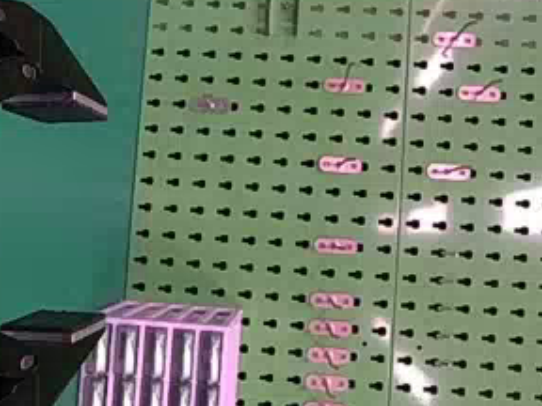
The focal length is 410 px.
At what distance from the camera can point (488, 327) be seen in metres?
0.720

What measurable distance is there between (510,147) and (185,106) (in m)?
0.619

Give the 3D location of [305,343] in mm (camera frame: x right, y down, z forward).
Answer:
(64, 258, 737)

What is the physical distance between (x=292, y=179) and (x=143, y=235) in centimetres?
30.2

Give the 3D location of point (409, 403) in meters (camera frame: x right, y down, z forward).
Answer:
(0.251, 0.364, 0.718)

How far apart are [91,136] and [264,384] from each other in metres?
0.517

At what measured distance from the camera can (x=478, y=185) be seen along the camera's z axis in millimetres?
739

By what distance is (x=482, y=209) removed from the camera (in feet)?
2.413

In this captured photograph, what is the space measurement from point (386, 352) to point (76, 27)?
28.14 inches

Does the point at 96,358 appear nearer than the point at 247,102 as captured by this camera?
Yes

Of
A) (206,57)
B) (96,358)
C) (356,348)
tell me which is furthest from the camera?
(206,57)

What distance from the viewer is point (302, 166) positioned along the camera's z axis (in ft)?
2.503

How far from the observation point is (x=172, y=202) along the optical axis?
0.768m

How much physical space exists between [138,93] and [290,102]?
0.286m

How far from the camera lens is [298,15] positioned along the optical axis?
780 mm

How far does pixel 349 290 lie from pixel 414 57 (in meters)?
0.454

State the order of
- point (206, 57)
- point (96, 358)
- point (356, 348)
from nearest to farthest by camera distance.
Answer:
point (96, 358) → point (356, 348) → point (206, 57)

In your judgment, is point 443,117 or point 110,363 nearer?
point 110,363

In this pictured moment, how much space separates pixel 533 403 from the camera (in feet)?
2.316

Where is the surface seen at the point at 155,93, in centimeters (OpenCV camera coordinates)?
(-22.1, -21.0, 78.7)

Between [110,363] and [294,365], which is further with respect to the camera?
[294,365]

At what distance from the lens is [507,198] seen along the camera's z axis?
0.734 meters

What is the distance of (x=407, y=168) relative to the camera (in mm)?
749
